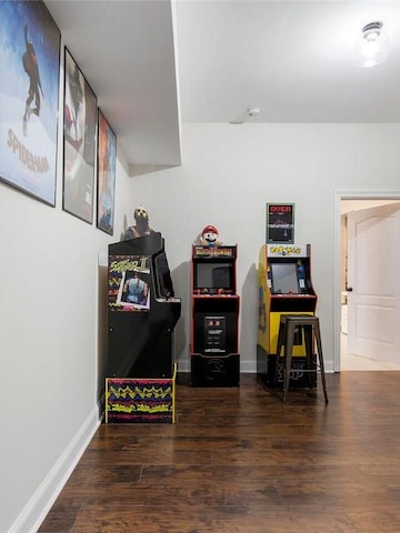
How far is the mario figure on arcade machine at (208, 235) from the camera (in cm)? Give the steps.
Edge pixels: (195, 242), (221, 242)
True span ≈ 28.1 cm
Span in pixels = 221 - 195 = 26 px
Focal length ≈ 350 px
Depth = focal length * true span / span in pixels = 350 * 28.1 / 26 = 378.3 cm
